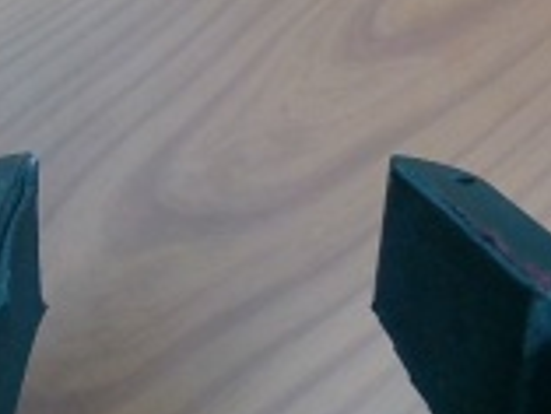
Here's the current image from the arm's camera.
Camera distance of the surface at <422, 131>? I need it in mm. 194 millimeters
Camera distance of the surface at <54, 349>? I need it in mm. 156 millimeters
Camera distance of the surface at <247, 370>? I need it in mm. 166 millimeters
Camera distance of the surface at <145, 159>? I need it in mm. 173 millimeters
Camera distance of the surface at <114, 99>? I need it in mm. 175 millimeters
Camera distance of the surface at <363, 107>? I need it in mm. 192 millimeters
